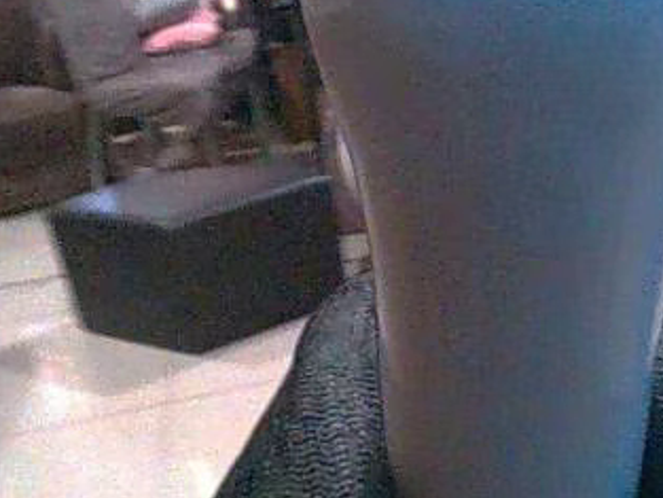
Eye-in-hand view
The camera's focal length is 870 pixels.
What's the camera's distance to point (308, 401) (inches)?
The camera is 3in from point (308, 401).
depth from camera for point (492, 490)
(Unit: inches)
Maybe 2in.
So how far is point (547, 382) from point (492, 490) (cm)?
Roughly 1cm.
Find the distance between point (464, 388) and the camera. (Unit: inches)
2in from the camera.
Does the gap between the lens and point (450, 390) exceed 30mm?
Yes
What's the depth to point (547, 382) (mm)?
55mm or so.
